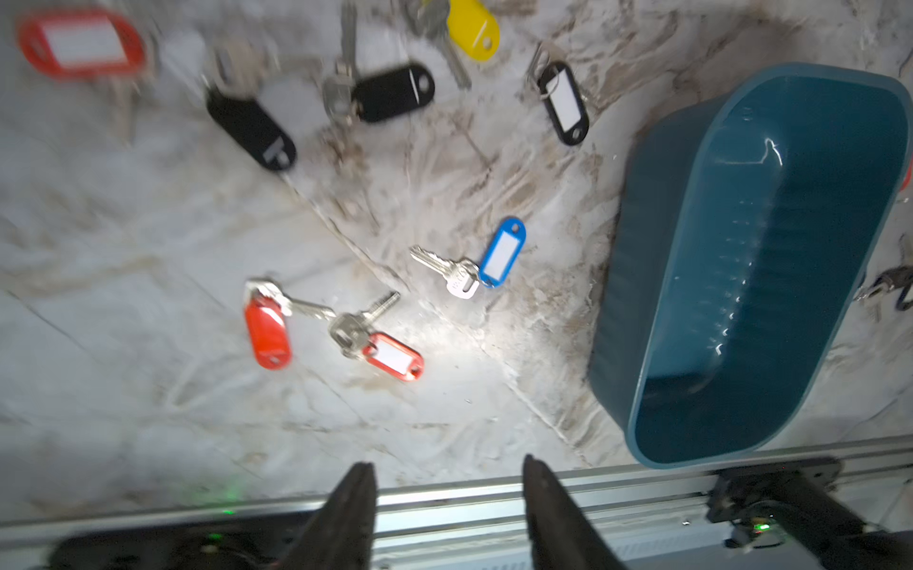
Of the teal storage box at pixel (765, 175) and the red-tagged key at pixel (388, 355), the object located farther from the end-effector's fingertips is the teal storage box.
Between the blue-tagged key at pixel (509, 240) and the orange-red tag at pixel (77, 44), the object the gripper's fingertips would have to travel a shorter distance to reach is the blue-tagged key.
